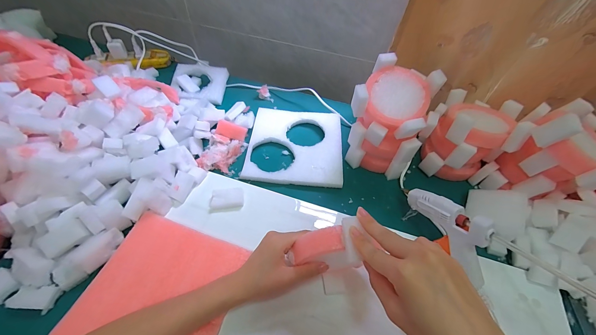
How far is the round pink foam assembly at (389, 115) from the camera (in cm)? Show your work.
Endpoints: (394, 52), (350, 165)
Actual span ≈ 20.5 cm
Span in pixels = √((394 - 350)² + (165 - 52)²) = 121 px
Focal length ≈ 250 px
Distance from the camera = focal length · actual span / span in pixels = 250 · 20.5 / 121 = 42.4 cm
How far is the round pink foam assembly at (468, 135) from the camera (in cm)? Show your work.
Endpoints: (419, 135), (527, 135)
Actual span ≈ 18.8 cm
Span in pixels = 527 - 419 = 108 px
Distance from the camera = focal length · actual span / span in pixels = 250 · 18.8 / 108 = 43.5 cm
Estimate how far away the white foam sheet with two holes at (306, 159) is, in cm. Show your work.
Endpoints: (239, 175), (343, 175)
Actual span ≈ 20.1 cm
Span in pixels = 343 - 239 = 104 px
Distance from the camera = focal length · actual span / span in pixels = 250 · 20.1 / 104 = 48.3 cm
